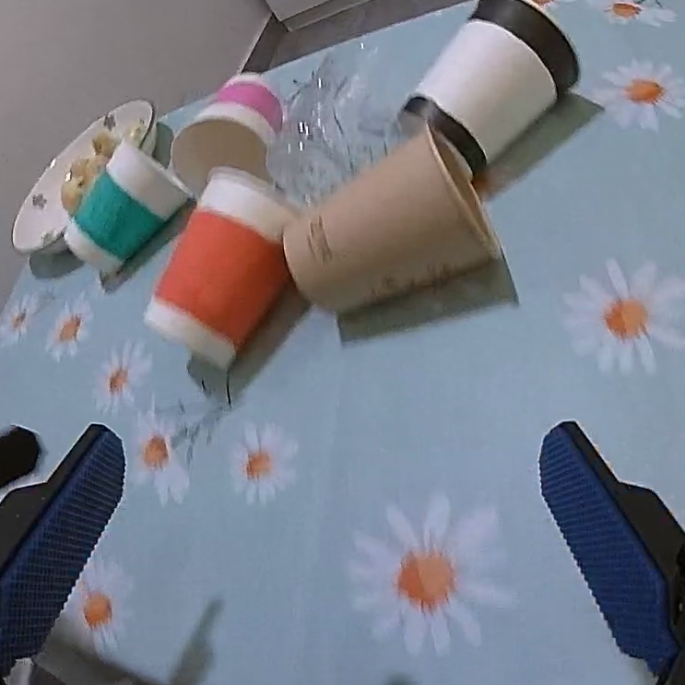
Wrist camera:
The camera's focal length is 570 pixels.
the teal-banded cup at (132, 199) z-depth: 40.0 cm
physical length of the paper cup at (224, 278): 9.4 cm
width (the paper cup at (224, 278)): 6.1 cm
